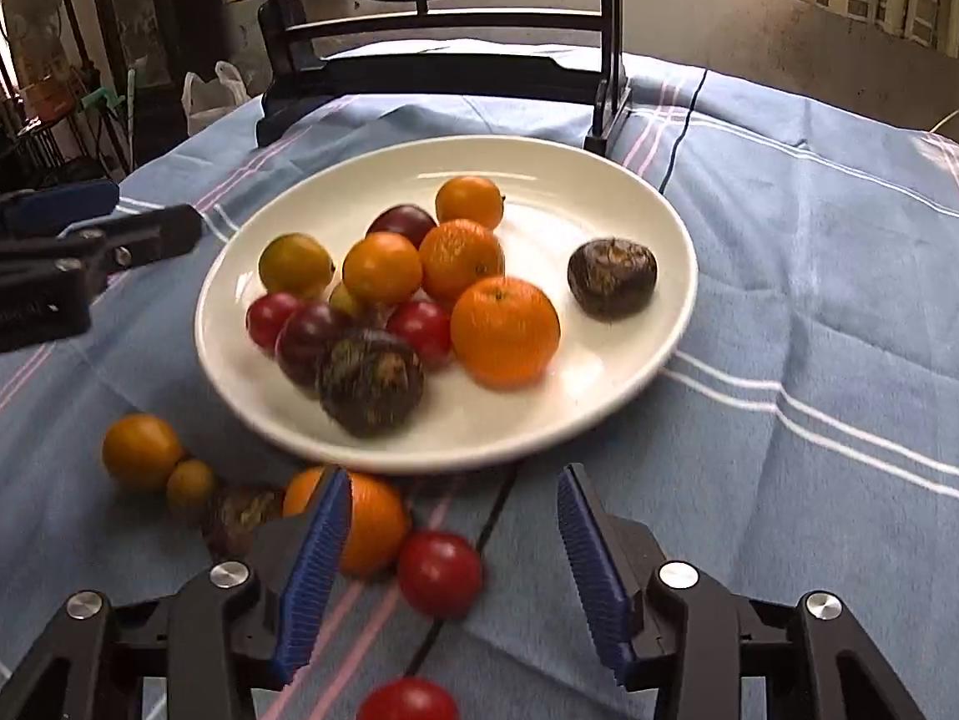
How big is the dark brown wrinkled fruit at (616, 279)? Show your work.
True size ≈ 4.2 cm
Opposite edges: (567, 279), (656, 279)
Size in the image = 656 - 567 = 89 px
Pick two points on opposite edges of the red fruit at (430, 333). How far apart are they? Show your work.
True size ≈ 3.0 cm
Opposite edges: (400, 305), (451, 352)
Size in the image = sqrt((451 - 400)^2 + (352 - 305)^2) = 69 px
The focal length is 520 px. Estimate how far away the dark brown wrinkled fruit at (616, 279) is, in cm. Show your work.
Depth = focal length * true size / size in the image = 520 * 4.2 / 89 = 24.5 cm
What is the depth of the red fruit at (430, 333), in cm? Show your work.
Depth = focal length * true size / size in the image = 520 * 3.0 / 69 = 22.6 cm
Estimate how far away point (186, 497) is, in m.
0.182
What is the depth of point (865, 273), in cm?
25.1
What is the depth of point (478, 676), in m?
0.144
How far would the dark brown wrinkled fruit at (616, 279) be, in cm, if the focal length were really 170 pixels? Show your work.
Depth = focal length * true size / size in the image = 170 * 4.2 / 89 = 8.0 cm
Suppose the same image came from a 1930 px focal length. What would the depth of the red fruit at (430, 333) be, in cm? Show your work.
Depth = focal length * true size / size in the image = 1930 * 3.0 / 69 = 83.9 cm
